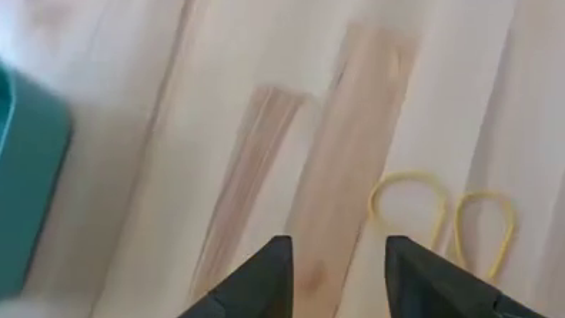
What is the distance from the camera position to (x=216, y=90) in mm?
283

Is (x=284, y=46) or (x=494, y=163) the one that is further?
(x=284, y=46)

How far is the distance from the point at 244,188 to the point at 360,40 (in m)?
0.109

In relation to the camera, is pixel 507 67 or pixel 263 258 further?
pixel 507 67

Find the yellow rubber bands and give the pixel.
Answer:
(443,216)

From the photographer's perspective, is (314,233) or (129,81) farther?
(129,81)

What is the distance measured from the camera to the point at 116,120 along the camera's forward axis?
29.3 cm

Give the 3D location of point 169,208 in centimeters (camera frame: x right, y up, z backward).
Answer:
(-6.8, -3.0, -27.9)

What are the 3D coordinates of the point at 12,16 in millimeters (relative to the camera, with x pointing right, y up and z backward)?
(-183, 96, -319)

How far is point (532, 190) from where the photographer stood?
0.782 ft

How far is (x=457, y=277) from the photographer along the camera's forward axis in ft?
0.263

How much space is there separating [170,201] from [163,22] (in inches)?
4.46

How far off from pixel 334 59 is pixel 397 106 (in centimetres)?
4.6

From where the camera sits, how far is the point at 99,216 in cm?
28.8

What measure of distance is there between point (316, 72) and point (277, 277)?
0.205 metres

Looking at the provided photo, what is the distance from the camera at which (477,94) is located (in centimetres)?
25.1

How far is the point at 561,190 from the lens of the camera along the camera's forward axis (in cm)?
23.5

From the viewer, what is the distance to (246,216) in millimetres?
269
